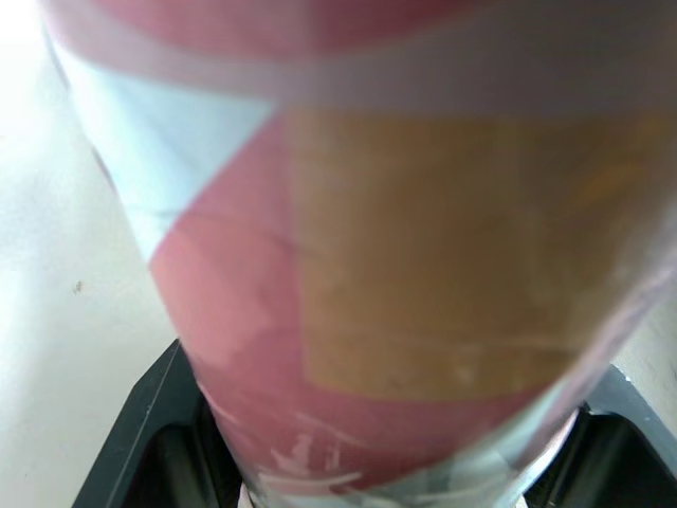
- What depth would a depth sensor at the camera report for the spot at pixel 504,340 (centimeters)? Round it.
- 7 cm
- Does the spot at pixel 487,18 fall at a range of less than 10 cm from the camera?
- yes
- How far is it from the spot at pixel 504,340 over to the spot at pixel 487,18 (centimeters)? Round it.
- 6 cm
- I want to know how far the spot at pixel 224,20 is from the camera. I need it in centimeters. Round it.
- 8 cm
- how much deeper in the frame is the spot at pixel 172,48 than the spot at pixel 623,400
I need it in centimeters. Round it.
- 2 cm
- how far away is the spot at pixel 404,36 from the camera in this shot
I need it in centimeters. Round it.
- 8 cm
- depth from camera for the spot at pixel 447,260
I need it in centimeters. Round it.
- 7 cm
